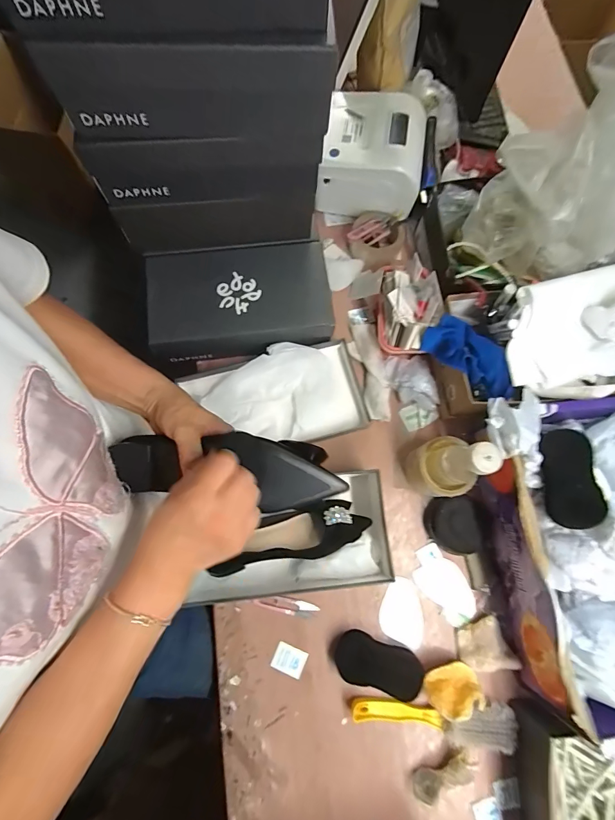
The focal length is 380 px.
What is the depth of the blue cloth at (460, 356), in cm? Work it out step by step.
Edges: (427, 328), (512, 392)
Actual size parallel to the image plane ≈ 16.8 cm
Apparent size = √((512 - 427)² + (392 - 328)²) = 106 px
Distance from the camera = focal length · actual size / apparent size = 380 · 16.8 / 106 = 60.2 cm
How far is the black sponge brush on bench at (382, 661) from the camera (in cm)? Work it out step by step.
Edges: (329, 647), (423, 684)
Actual size parallel to the image plane ≈ 14.8 cm
Apparent size = √((423 - 329)² + (684 - 647)²) = 101 px
Distance from the camera = focal length · actual size / apparent size = 380 · 14.8 / 101 = 55.7 cm
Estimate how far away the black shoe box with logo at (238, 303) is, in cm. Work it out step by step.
Edges: (147, 312), (331, 295)
Actual size parallel to the image plane ≈ 32.0 cm
Apparent size = √((331 - 147)² + (312 - 295)²) = 185 px
Distance from the camera = focal length · actual size / apparent size = 380 · 32.0 / 185 = 65.7 cm
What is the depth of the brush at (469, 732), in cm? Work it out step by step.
Edges: (350, 704), (517, 731)
Actual size parallel to the image plane ≈ 24.1 cm
Apparent size = √((517 - 350)² + (731 - 704)²) = 169 px
Distance from the camera = focal length · actual size / apparent size = 380 · 24.1 / 169 = 54.2 cm
